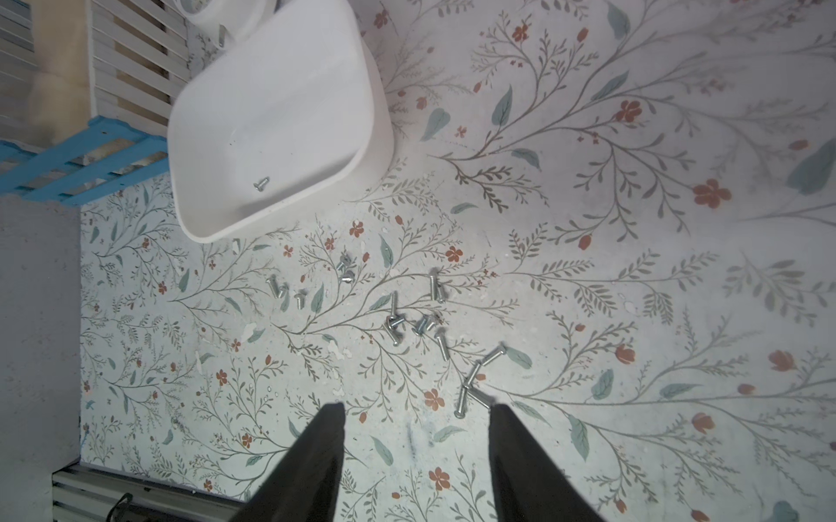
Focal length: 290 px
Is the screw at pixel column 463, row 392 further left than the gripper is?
nope

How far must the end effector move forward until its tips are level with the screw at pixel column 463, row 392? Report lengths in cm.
Around 11.3 centimeters to go.

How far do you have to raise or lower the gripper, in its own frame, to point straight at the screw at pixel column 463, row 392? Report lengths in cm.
Go 12.2 centimeters down.

